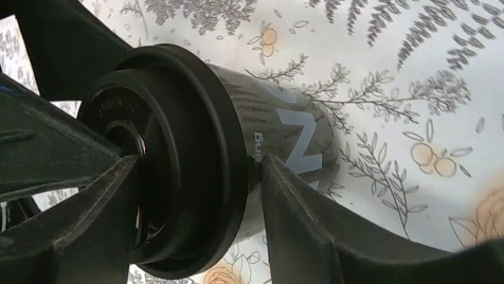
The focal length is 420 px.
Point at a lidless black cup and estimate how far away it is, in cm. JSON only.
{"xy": [200, 123], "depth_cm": 14.1}
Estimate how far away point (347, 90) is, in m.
0.21
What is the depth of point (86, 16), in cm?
21.4
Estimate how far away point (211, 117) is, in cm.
14.2
